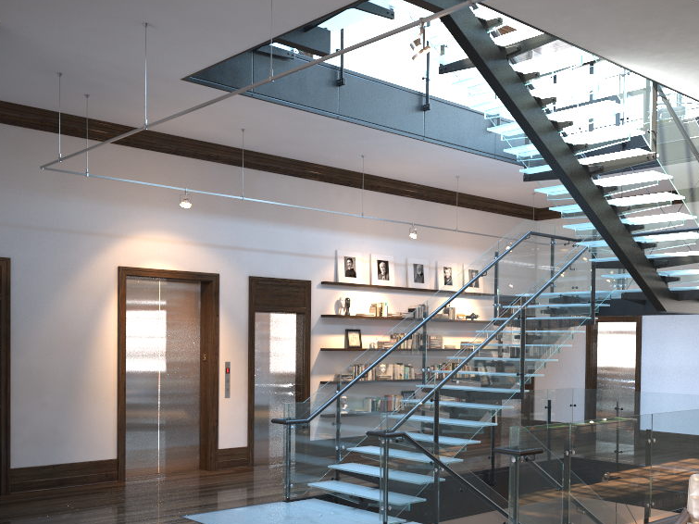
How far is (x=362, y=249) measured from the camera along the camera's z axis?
13099mm

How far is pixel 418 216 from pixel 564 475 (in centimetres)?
747

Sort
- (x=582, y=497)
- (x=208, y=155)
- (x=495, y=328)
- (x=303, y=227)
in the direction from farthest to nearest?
(x=303, y=227)
(x=208, y=155)
(x=495, y=328)
(x=582, y=497)

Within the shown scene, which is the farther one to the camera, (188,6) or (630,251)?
(630,251)

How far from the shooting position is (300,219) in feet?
40.4

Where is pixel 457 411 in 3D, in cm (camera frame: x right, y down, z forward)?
(116, 159, 862)

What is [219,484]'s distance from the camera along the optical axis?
995cm

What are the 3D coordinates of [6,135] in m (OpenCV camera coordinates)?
(-3.87, -1.41, 9.58)

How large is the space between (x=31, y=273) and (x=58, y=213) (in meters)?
0.80

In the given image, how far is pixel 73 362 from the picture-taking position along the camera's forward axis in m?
9.85

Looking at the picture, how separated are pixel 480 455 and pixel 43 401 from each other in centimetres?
578

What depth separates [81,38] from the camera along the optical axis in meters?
7.46

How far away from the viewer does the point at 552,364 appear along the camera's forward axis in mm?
15665

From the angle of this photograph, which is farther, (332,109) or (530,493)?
(332,109)

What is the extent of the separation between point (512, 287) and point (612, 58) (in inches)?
181

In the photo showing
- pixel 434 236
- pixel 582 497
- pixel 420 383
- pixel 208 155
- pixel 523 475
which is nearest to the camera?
pixel 523 475

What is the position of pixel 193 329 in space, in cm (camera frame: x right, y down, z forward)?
(-215, 92, 1128)

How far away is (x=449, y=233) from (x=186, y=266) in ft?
17.3

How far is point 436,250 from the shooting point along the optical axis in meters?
14.2

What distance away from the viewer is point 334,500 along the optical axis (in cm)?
945

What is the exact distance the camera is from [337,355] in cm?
1261

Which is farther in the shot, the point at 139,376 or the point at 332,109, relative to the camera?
the point at 139,376

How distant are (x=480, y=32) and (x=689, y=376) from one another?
8383 millimetres
